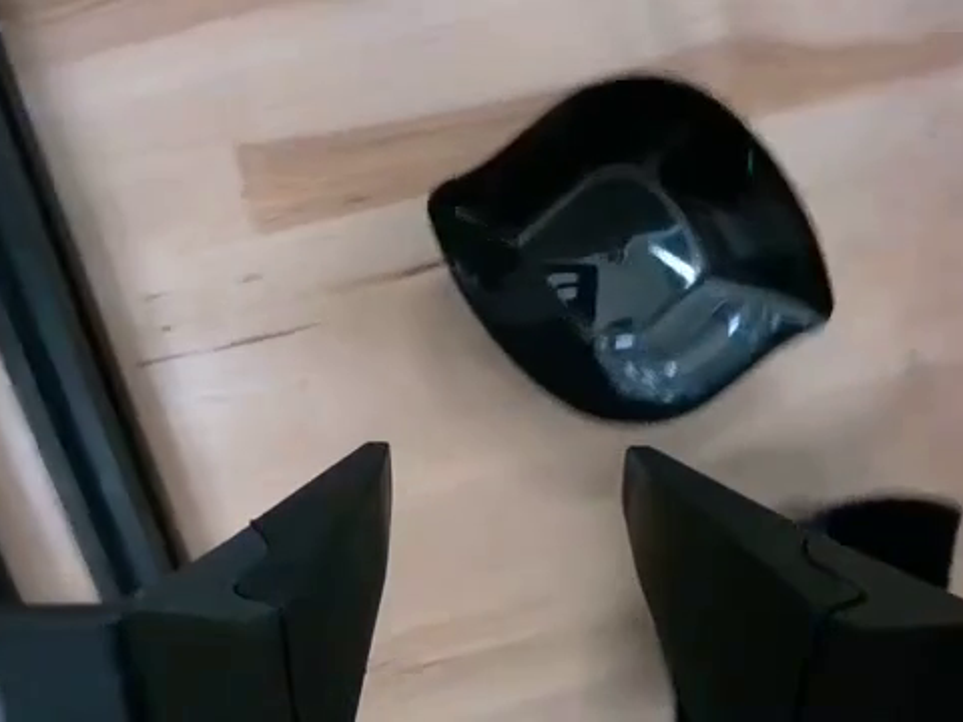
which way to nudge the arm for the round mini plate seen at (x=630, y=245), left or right Right
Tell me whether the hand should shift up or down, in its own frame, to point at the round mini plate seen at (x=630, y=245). Up
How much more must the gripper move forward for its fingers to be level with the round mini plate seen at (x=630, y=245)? 3.8 in
